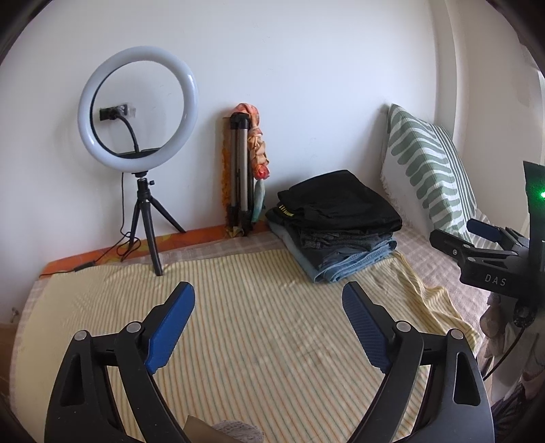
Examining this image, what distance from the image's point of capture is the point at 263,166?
0.486 meters

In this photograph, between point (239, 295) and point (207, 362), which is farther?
point (239, 295)

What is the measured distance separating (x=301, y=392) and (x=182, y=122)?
1.552ft

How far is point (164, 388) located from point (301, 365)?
7.66 inches

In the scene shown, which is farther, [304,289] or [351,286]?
[304,289]

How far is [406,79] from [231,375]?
1085 mm

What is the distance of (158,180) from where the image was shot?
45.4 centimetres

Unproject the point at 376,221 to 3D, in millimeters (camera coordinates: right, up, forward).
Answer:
(217, 11, 385)

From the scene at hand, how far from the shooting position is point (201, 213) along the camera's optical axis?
546 millimetres

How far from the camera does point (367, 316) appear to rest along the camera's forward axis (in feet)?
0.257

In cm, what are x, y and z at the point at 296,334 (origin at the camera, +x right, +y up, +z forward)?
(4.3, -16.8, 29.1)

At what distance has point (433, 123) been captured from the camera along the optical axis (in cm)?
75.4

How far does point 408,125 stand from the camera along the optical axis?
55.0 cm

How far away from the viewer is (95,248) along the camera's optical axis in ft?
1.449

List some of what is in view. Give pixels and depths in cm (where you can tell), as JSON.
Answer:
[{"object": "small tripod", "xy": [145, 214], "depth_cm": 39.2}, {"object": "yellow striped sheet", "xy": [258, 340], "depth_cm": 28.1}, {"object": "orange cloth", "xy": [258, 149], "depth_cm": 45.6}, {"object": "cable", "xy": [115, 248]}]

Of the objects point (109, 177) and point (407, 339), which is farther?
point (109, 177)

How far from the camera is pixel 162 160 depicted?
0.357 meters

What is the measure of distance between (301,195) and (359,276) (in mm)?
229
